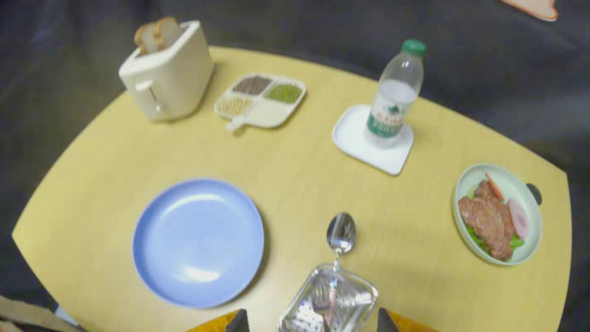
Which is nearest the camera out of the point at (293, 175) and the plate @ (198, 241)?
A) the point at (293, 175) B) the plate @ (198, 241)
B)
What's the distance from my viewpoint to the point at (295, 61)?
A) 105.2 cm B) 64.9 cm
B)
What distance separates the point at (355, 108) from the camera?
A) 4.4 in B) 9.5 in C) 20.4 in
C)
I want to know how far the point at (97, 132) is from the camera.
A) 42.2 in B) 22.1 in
B)
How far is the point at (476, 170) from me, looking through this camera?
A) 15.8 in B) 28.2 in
A)
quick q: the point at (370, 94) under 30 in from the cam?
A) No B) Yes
B)
